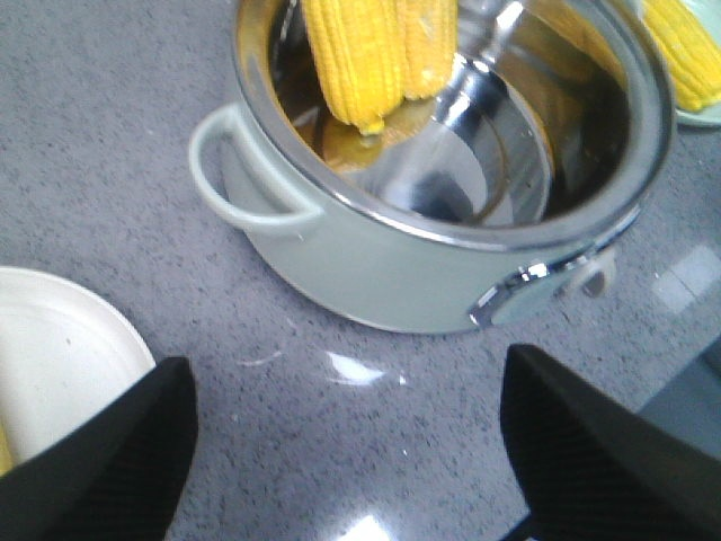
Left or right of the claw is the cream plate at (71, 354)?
left
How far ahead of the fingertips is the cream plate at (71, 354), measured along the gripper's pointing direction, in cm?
16.7
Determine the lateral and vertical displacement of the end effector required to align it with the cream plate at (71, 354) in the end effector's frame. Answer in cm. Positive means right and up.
-15.2, -9.8
